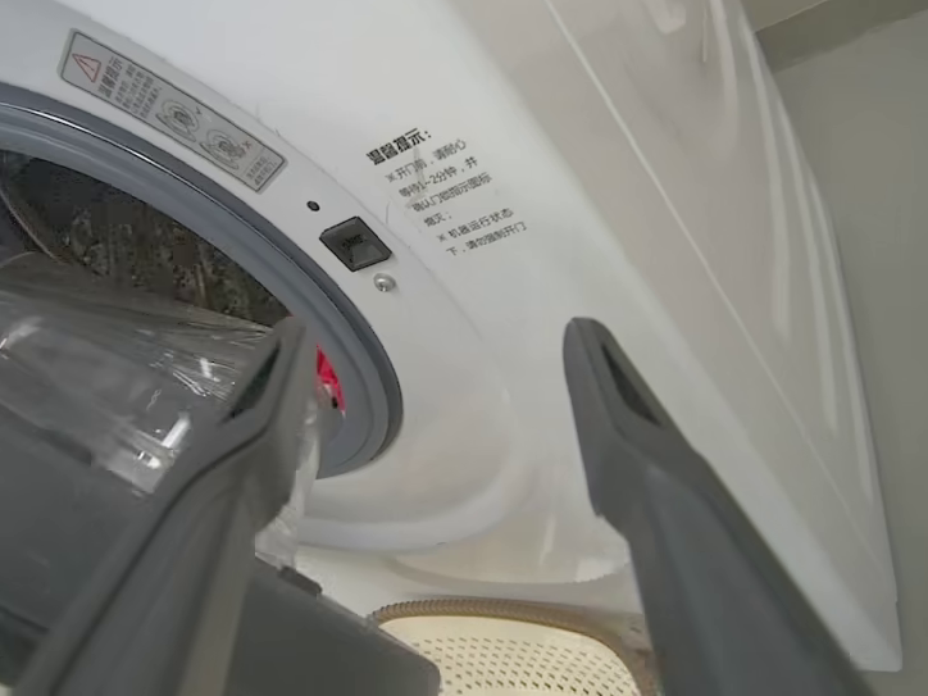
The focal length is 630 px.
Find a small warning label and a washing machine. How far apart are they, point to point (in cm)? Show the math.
Small warning label: at (96, 69), depth ~ 22.0 cm
Washing machine: at (285, 1), depth ~ 15.8 cm
Difference across the image ~ 8.0 cm
Depth difference = 22.0 - 15.8 = 6.2 cm
Straight-line distance = sqrt(difference across the image**2 + depth difference**2) = sqrt(8.0**2 + 6.2**2) = 10.1 cm
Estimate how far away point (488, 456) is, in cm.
34.8
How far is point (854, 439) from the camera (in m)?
0.44
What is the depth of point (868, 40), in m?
0.84
